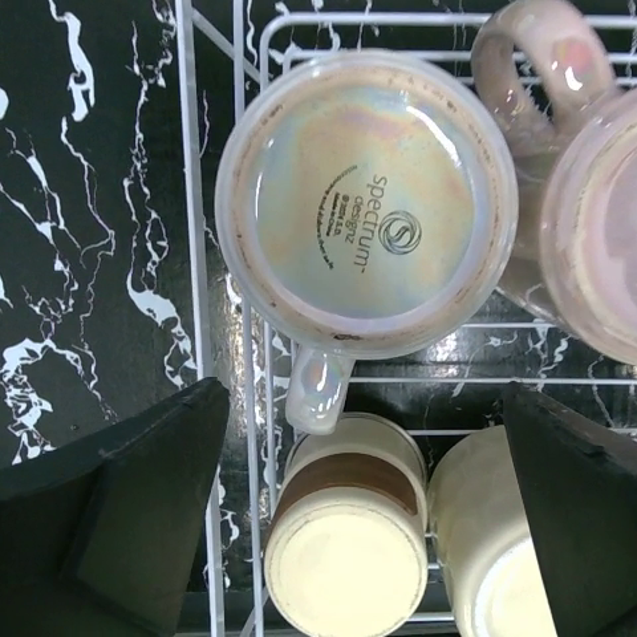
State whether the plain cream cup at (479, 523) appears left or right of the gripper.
Right.
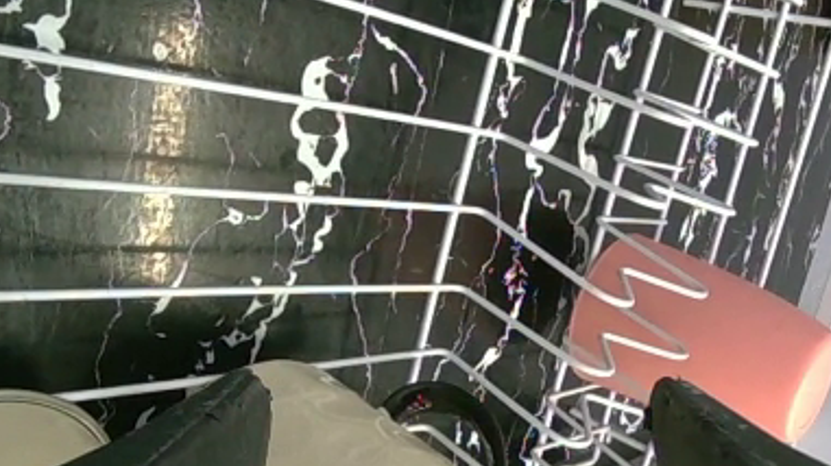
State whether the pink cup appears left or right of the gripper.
Right.
